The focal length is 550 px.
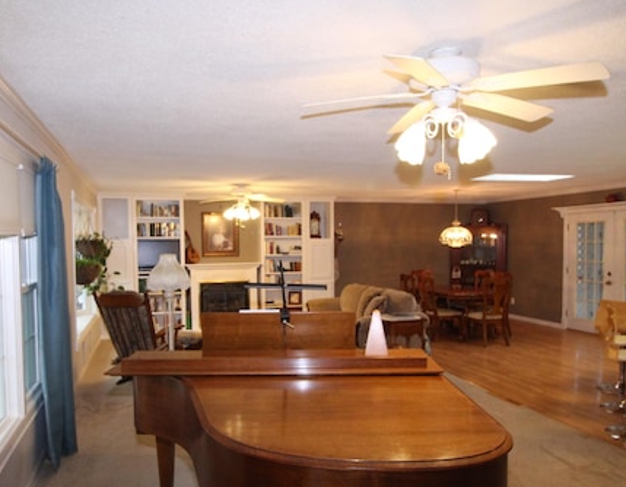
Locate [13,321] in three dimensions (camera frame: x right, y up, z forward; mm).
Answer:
(-1687, -451, 3274)

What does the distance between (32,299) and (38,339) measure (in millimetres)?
317

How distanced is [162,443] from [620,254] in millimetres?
6998

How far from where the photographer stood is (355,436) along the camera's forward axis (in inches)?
65.7

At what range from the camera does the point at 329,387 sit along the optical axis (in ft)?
7.41

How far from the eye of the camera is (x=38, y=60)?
248 centimetres

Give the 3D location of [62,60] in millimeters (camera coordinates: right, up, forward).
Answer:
(-1047, 767, 2470)

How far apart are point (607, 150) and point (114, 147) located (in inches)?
162

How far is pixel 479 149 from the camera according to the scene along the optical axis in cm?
207

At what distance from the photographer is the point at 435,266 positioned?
10399 mm

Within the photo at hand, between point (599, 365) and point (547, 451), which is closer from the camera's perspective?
point (547, 451)

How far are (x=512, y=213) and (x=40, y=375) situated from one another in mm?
8269

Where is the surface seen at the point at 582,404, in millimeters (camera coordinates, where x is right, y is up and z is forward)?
(2414, -1441, 4606)

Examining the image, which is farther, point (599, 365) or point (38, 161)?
point (599, 365)

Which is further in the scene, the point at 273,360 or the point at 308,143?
the point at 308,143

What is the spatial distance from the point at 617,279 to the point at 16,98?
24.9 feet

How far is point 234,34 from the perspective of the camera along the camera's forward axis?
6.91 ft

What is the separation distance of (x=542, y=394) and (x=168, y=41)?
4.47 m

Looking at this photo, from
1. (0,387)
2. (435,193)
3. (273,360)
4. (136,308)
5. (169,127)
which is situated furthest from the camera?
(435,193)

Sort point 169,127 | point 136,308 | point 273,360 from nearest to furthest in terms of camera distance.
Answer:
point 273,360 → point 169,127 → point 136,308

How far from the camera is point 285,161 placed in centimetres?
520

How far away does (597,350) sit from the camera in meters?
6.72

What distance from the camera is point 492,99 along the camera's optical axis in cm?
198
